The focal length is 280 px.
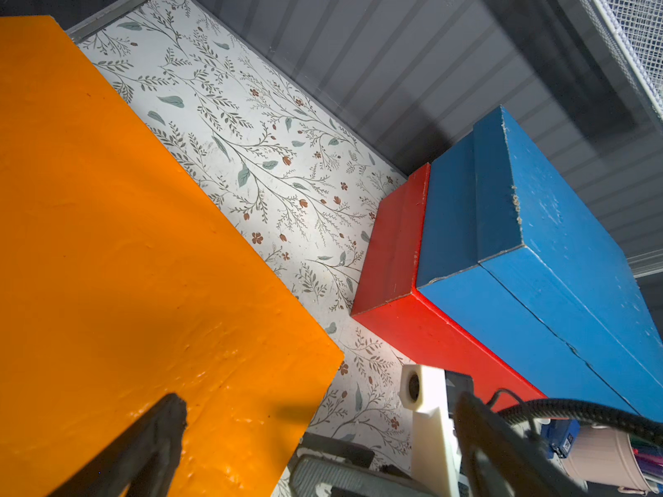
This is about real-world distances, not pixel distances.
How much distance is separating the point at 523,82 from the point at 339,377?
1.847 ft

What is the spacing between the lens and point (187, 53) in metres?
0.41

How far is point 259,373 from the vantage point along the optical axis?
0.20 metres

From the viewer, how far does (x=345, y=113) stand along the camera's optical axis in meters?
0.61

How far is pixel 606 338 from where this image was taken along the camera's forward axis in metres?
0.29

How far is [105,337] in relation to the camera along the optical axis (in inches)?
6.25

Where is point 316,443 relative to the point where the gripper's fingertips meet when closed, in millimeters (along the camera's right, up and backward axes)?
(-7, -93, -122)

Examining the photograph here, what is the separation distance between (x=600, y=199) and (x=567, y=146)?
0.18 metres

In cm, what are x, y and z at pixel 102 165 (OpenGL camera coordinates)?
(-16.8, 5.7, -19.3)

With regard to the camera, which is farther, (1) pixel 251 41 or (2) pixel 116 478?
(1) pixel 251 41

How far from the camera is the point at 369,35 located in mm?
497

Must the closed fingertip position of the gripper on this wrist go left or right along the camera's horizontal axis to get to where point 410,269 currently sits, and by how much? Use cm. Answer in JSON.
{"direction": "right", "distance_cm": 10.0}

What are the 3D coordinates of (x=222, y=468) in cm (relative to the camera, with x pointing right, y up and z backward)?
(-6.8, -12.8, -16.9)

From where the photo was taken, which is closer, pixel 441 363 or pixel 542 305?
pixel 542 305

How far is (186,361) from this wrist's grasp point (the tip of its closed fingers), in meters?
0.13

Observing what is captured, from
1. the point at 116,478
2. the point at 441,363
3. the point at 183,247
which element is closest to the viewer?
the point at 116,478

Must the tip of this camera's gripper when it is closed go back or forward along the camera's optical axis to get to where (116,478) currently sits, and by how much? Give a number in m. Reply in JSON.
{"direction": "back", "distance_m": 0.033}

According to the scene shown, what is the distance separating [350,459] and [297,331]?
0.333 ft

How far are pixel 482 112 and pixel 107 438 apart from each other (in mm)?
682

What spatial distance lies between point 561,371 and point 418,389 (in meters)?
0.26

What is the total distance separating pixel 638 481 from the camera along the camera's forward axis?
510 millimetres

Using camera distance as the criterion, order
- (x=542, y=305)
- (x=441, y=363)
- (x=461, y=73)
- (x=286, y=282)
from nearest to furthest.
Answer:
(x=542, y=305) < (x=286, y=282) < (x=441, y=363) < (x=461, y=73)

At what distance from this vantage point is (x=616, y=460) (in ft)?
1.74

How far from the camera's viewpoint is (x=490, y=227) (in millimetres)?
283

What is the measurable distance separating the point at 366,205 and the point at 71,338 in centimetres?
45.5

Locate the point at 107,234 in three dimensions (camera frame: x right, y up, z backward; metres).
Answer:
(-0.151, 0.009, -0.179)

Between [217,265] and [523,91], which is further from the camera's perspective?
[523,91]
